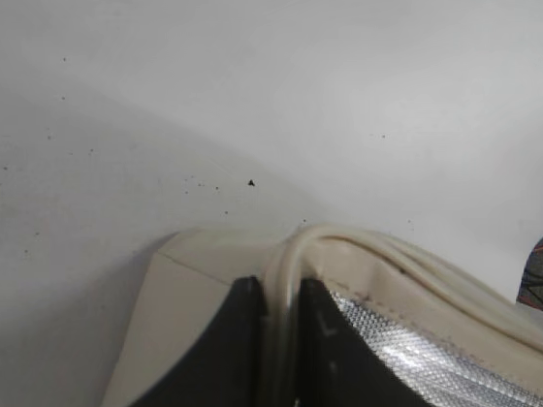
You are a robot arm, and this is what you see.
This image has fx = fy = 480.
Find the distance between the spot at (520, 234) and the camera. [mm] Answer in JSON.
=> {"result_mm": 326}
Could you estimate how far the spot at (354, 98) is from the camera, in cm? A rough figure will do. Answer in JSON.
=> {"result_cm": 28}
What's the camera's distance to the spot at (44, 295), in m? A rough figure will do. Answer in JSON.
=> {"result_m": 0.22}
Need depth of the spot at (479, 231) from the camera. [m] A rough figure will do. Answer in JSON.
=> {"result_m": 0.31}
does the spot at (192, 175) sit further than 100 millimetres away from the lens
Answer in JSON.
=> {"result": true}
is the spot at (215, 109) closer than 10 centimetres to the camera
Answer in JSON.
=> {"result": false}
